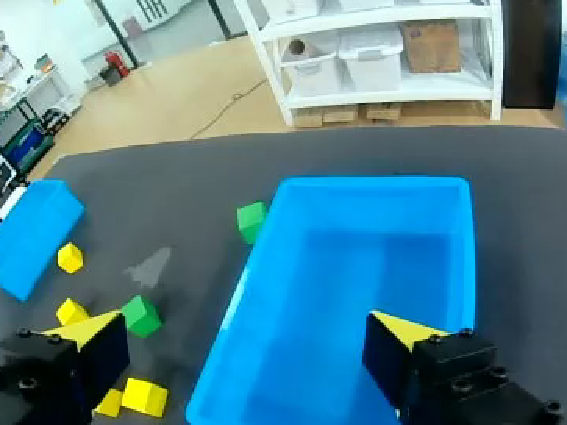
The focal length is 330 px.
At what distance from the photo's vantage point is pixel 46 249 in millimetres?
462

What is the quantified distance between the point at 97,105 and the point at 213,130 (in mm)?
2345

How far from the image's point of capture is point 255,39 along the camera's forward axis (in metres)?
1.41

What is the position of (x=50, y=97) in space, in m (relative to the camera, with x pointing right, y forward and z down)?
(-3.078, 3.407, -1.527)

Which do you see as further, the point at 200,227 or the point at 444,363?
the point at 200,227

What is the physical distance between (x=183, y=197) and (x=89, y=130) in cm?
312.8

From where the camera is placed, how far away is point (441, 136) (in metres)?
0.38

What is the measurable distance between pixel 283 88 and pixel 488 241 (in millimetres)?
1531

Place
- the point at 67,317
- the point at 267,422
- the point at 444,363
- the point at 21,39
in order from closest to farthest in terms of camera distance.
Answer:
1. the point at 444,363
2. the point at 267,422
3. the point at 67,317
4. the point at 21,39

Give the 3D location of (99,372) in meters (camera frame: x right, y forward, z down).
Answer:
(-0.054, 0.079, 0.049)

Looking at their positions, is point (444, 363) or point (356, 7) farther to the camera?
point (356, 7)

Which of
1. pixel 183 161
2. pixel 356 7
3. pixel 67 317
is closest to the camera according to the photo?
pixel 67 317

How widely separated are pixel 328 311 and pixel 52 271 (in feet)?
1.52

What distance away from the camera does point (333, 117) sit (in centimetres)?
165.0

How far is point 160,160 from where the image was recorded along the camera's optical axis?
0.56 m

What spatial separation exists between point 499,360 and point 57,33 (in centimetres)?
520.3

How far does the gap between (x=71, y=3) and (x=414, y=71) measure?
4195 mm

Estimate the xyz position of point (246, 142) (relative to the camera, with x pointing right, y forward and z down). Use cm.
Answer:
(-5.7, 50.2, -10.8)

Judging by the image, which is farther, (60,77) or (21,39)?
(60,77)

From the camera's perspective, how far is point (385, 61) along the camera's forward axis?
51.37 inches

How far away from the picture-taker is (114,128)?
103.71 inches

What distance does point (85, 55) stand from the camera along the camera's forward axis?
362.2cm

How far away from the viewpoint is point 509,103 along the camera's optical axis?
1262 millimetres
